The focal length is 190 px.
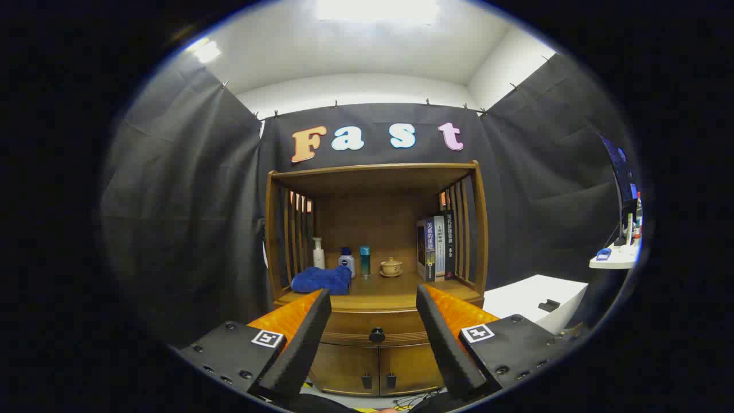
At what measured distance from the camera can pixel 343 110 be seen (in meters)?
1.51

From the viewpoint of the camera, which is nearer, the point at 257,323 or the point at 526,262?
the point at 257,323

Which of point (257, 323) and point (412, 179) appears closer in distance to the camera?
point (257, 323)

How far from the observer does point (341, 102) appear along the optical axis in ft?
5.42

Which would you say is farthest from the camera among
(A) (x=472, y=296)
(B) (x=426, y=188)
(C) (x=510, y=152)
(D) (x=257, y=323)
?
(C) (x=510, y=152)

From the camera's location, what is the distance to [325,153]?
139.5cm

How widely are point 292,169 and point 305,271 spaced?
1.09 m

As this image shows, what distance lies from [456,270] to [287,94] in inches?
103.45

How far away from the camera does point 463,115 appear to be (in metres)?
1.49

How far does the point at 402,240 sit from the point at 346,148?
3.270 ft

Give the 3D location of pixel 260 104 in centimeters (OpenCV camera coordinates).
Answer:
(-141.3, -160.6, 166.5)

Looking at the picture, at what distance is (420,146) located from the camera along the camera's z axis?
139.2 cm

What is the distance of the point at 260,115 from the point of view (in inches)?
62.80

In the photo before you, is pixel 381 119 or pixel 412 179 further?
pixel 381 119

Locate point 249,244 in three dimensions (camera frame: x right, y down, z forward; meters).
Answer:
(-0.843, 0.242, 1.088)

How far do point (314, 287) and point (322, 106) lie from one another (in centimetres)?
195.9

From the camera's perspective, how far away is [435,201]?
829 millimetres

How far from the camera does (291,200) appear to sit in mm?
652

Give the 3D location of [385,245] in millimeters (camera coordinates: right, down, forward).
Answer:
(59, 160, 814)

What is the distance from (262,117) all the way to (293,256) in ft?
6.47

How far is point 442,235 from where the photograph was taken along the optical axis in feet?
2.04

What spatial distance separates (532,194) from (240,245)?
2.21m

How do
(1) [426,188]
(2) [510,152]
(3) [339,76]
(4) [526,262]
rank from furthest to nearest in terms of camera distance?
1. (3) [339,76]
2. (2) [510,152]
3. (4) [526,262]
4. (1) [426,188]
